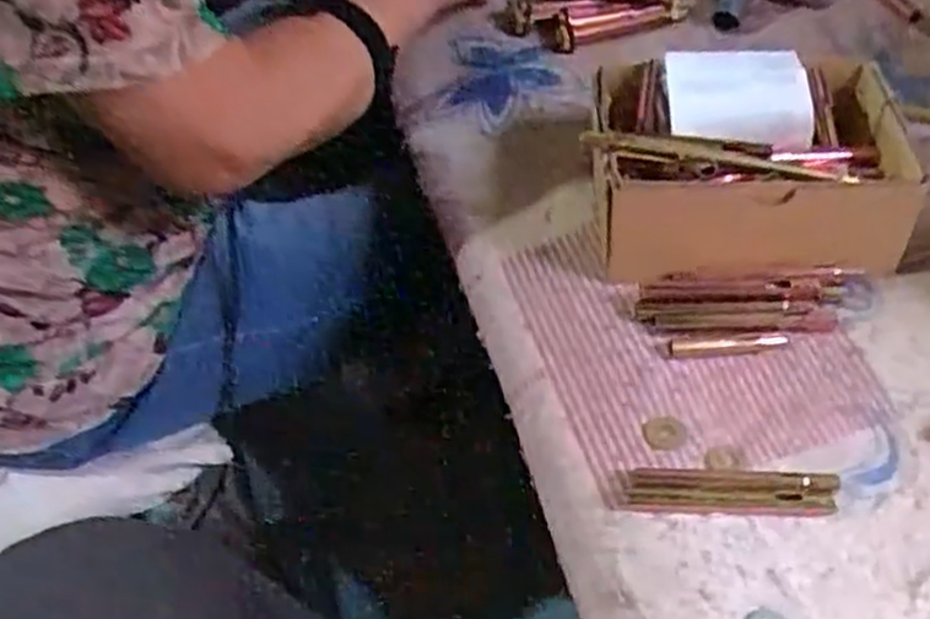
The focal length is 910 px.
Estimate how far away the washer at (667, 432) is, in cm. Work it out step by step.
Endpoints: (642, 434), (688, 434)
Real size ~ 2.5 cm
Apparent size = 688 - 642 = 46 px
Depth = focal length * real size / apparent size = 910 * 2.5 / 46 = 49.5 cm
